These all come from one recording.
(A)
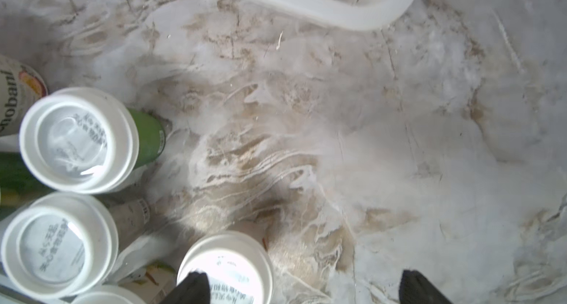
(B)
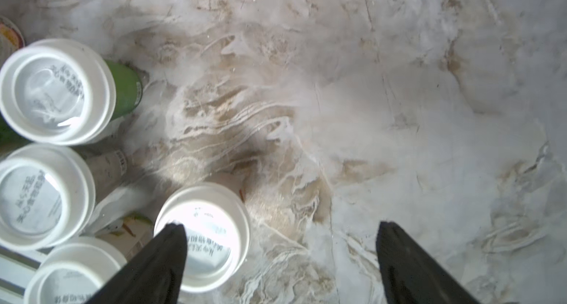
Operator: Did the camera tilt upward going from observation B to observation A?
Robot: Yes
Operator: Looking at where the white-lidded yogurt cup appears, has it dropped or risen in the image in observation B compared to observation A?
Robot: Risen
